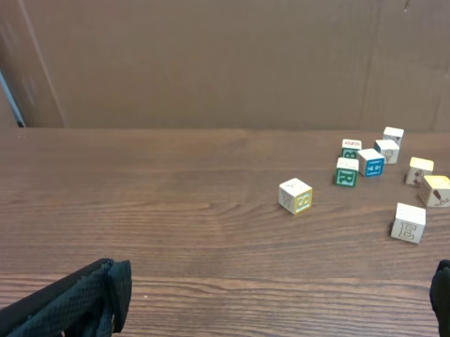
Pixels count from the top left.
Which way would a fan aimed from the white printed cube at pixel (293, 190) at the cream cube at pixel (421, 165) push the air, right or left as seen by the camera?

right

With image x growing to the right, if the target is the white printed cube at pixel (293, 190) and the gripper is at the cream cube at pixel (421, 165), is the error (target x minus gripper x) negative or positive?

negative

